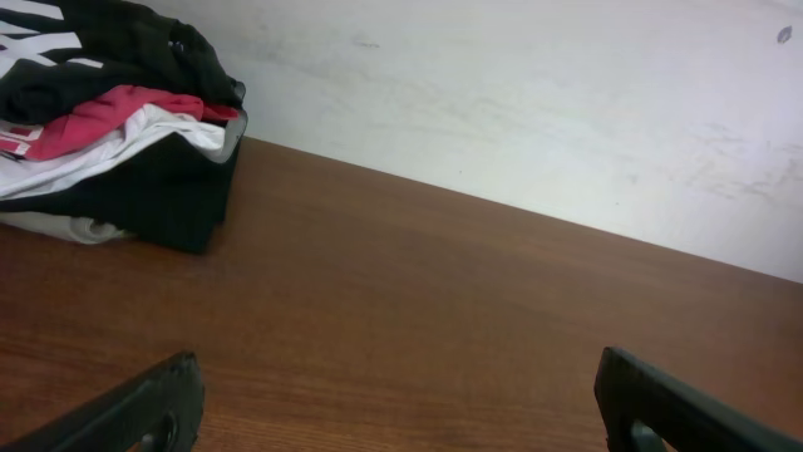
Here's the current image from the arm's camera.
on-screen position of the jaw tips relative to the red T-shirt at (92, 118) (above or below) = below
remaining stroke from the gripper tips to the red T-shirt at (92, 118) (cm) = 25.3
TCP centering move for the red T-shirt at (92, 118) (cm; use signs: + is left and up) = [+24.6, +0.9]
